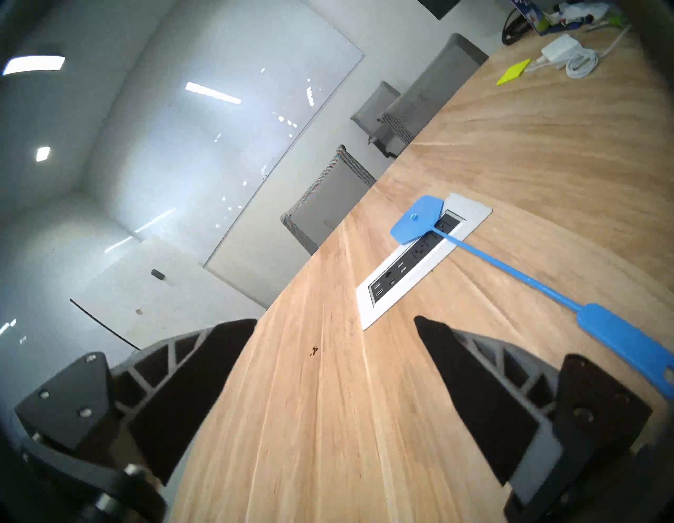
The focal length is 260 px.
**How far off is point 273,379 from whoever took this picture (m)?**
0.548 m.

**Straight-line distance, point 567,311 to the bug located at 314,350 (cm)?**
39.9 cm.

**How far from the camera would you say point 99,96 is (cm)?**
194.7 cm.

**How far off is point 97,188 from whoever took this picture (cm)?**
257.9 cm.

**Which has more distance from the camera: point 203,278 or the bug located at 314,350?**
Point 203,278.

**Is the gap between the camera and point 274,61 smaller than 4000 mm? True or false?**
True.

